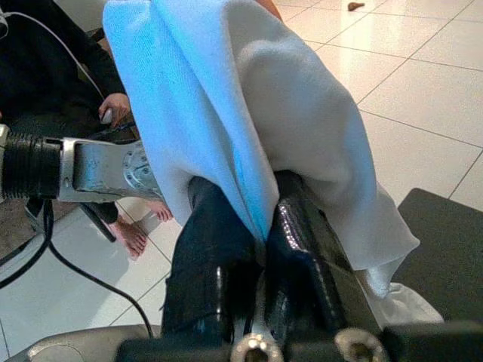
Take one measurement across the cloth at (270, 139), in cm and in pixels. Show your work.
Actual size ≈ 6.1 cm
Opposite edges: (162, 189), (353, 102)
Apparent size = √((353 − 162)² + (189 − 102)²) = 210 px
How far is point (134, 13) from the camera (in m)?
0.08
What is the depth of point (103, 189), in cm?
28.8
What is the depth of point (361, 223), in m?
0.10
